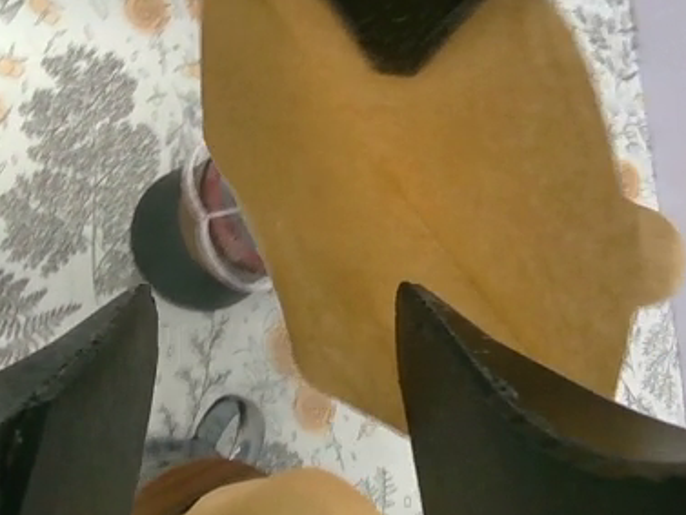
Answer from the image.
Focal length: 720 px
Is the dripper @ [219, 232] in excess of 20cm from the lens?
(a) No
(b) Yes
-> (b) Yes
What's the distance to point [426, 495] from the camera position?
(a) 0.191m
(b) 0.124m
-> (b) 0.124m
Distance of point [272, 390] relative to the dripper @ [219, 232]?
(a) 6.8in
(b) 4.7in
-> (a) 6.8in
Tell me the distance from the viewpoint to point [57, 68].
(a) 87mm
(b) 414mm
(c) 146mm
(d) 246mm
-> (b) 414mm
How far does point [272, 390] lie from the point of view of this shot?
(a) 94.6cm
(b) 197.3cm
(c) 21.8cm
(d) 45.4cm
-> (d) 45.4cm
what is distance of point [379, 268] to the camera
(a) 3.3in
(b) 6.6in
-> (b) 6.6in
